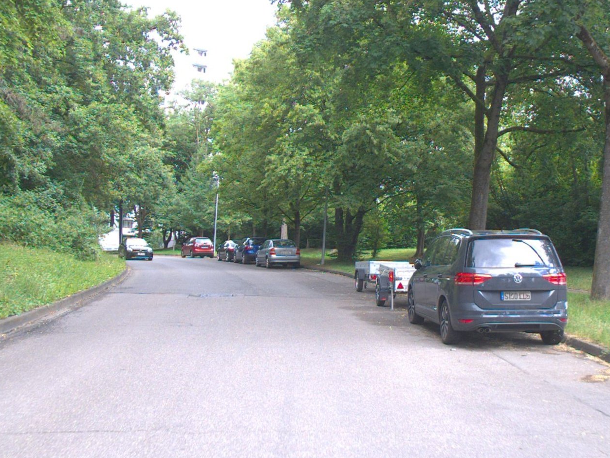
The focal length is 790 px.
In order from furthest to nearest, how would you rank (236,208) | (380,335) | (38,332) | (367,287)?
(236,208), (367,287), (38,332), (380,335)

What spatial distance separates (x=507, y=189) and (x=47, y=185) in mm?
22213

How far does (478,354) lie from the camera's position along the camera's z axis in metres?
10.4

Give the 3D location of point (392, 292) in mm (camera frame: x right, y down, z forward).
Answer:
(1905, 1315, 16947)

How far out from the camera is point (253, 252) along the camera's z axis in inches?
1800

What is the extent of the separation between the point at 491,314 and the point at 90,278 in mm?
13489

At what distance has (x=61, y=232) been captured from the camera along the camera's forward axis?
2869 centimetres

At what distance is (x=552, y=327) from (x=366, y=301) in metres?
8.34

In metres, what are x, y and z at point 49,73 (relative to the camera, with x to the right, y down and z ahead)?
(-10.10, -5.87, 32.00)

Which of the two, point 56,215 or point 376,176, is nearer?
point 56,215

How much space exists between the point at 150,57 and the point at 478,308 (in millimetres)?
29090

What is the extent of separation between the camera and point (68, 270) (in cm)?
2232

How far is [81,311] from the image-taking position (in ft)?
52.8

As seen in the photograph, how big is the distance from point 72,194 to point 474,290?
2494cm

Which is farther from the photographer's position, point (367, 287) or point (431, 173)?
point (431, 173)

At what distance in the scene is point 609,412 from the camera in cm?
681

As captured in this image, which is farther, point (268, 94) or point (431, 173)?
point (268, 94)

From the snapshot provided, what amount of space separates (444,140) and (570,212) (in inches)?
351

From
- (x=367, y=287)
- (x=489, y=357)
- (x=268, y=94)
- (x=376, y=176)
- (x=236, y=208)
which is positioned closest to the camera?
(x=489, y=357)

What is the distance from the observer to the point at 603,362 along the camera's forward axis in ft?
31.9

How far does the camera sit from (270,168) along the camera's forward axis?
120 ft

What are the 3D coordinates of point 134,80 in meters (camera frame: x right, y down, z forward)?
(-7.51, -6.25, 35.35)

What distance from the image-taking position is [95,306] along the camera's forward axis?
1752 centimetres
